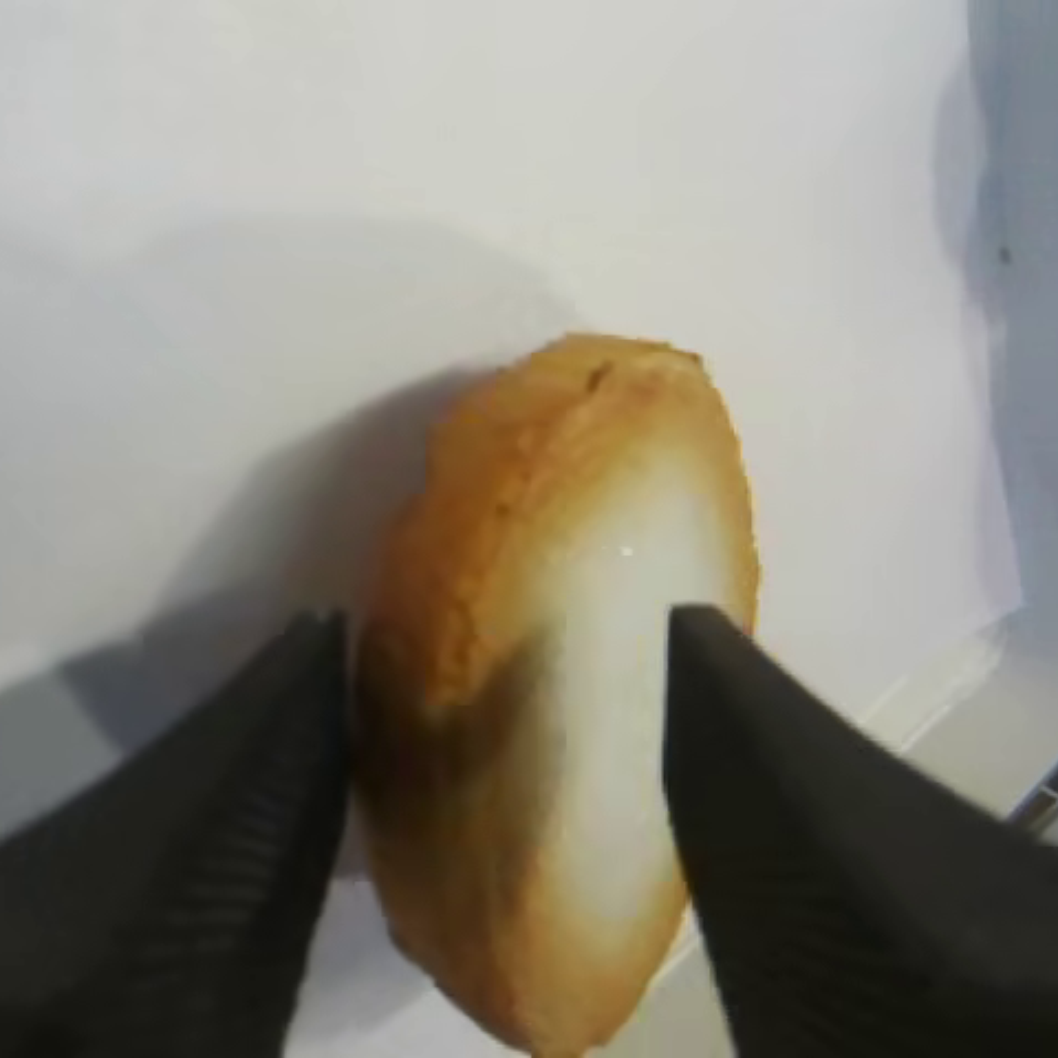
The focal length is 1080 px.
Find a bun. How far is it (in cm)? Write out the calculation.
Location: (574, 728)
Opposite edges: (466, 1011), (626, 338)
Apparent size = sqrt((626 - 466)^2 + (1011 - 338)^2) = 692 px
True size: about 8.3 cm
Distance from the camera = focal length * true size / apparent size = 1080 * 8.3 / 692 = 13.0 cm
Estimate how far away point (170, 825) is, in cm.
7.4
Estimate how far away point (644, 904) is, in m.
0.139
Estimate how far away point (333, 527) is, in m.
0.148
